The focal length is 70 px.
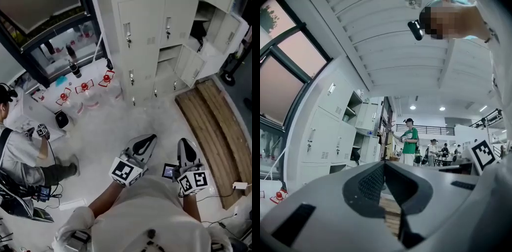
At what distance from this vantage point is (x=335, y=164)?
0.616 meters

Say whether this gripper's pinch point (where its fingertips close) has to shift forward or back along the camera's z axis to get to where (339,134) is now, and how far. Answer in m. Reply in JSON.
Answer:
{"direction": "forward", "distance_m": 0.572}

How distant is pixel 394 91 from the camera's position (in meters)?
1.947

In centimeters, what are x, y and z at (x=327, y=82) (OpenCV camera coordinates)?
(-52.7, -39.6, 50.7)

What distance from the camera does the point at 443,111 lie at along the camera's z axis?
5526mm

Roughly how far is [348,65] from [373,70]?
25.07 inches

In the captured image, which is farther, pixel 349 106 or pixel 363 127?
pixel 349 106

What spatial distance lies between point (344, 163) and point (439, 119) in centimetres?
798.9

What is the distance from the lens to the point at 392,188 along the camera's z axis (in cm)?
8.3

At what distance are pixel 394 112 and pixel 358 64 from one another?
5.502m

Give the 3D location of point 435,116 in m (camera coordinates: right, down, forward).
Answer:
(4.754, -0.910, 6.429)

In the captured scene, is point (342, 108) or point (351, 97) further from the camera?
point (351, 97)

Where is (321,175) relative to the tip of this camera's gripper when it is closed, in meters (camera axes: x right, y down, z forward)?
(-0.564, 0.384, 0.337)

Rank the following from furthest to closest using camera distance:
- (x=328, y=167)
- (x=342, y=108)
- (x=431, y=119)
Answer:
(x=431, y=119), (x=342, y=108), (x=328, y=167)

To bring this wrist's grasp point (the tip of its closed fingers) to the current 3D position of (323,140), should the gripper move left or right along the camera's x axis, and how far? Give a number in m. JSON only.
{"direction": "left", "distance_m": 0.534}

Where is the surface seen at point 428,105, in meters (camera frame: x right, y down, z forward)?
(3.384, -1.628, 5.450)

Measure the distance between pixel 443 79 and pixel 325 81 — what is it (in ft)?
6.926

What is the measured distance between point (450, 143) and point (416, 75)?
7160 mm

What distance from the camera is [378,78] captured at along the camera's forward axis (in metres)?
1.820

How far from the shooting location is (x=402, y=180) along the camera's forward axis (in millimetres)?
71

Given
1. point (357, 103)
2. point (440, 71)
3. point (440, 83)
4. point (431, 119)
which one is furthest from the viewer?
point (431, 119)

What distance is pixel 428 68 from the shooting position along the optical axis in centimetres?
129.1

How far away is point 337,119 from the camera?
2.154ft

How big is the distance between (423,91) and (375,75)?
131.7cm

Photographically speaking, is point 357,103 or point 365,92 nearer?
point 357,103

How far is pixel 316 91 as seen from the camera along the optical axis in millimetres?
527

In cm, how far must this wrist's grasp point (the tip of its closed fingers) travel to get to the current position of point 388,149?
180.1
